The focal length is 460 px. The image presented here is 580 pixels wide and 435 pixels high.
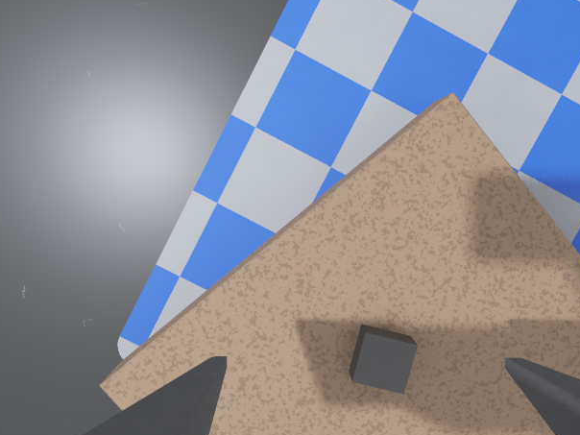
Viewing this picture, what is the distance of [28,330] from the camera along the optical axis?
0.246 m

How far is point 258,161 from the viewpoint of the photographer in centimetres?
23.7

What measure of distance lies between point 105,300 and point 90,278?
0.044 feet

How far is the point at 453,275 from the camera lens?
21.2 cm

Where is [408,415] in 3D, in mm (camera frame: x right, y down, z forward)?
(57, 95, 218)

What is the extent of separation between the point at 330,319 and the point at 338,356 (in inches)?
0.73

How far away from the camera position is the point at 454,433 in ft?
0.717

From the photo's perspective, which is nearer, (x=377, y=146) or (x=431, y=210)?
(x=431, y=210)

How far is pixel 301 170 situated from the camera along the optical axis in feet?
0.780

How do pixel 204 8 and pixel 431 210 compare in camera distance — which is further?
pixel 204 8

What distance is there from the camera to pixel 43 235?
242 millimetres

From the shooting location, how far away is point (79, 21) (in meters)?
0.232

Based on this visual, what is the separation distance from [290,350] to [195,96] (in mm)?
136

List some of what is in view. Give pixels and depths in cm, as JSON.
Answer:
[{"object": "block", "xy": [382, 359], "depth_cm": 20.3}, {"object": "box", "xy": [401, 270], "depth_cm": 21.1}]

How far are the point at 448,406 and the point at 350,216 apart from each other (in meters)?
0.103

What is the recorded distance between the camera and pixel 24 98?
0.235 m

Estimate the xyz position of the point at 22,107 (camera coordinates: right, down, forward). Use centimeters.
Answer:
(-13.7, -5.7, 23.6)
